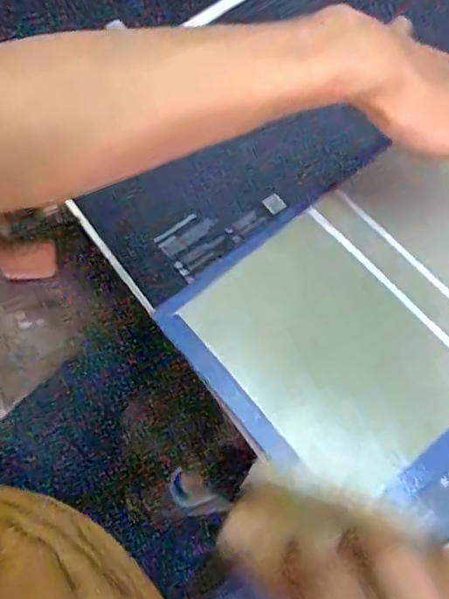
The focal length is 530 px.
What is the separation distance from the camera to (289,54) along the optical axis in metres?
0.261

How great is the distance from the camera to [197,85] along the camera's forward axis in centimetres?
26.0

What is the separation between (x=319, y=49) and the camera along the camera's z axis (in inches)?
10.36

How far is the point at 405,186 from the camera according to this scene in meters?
0.415

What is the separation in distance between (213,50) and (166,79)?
0.027 metres

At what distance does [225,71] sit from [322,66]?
4.9cm

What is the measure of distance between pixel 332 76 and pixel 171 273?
16.9cm

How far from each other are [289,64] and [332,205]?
0.177 m

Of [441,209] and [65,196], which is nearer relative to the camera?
[65,196]

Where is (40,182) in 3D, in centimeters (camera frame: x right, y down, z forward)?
(-8.9, -5.7, 26.4)

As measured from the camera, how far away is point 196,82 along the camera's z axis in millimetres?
259

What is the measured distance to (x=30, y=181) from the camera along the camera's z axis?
260 millimetres

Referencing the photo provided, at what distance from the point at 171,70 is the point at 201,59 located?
0.015 m

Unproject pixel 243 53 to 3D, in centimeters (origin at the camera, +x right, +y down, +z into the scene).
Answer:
(1.0, -12.0, 26.1)

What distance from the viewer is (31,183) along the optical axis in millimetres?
261

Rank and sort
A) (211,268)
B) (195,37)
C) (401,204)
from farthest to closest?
(401,204) > (211,268) > (195,37)

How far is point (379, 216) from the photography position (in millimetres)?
429

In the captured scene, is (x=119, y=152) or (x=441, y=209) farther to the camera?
(x=441, y=209)

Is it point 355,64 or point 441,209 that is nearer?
point 355,64

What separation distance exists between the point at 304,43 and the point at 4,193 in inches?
6.38

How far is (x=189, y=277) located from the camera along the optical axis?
376mm

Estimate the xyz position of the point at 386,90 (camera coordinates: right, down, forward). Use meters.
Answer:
(0.087, -0.111, 0.277)

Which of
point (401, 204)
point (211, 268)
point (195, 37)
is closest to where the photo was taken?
point (195, 37)
